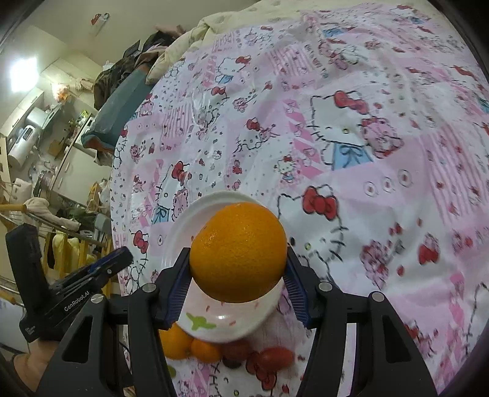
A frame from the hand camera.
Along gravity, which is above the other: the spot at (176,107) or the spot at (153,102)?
spot at (153,102)
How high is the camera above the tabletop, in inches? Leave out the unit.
7.5
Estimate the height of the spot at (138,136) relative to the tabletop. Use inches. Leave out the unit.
2.0
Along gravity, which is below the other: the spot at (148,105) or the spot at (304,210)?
spot at (304,210)
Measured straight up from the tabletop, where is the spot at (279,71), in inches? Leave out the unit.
0.6
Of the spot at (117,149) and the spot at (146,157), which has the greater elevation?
spot at (117,149)
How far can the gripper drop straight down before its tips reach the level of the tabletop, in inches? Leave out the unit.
3.1
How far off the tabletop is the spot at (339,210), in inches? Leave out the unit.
0.0
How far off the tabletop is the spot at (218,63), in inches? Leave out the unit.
1.1
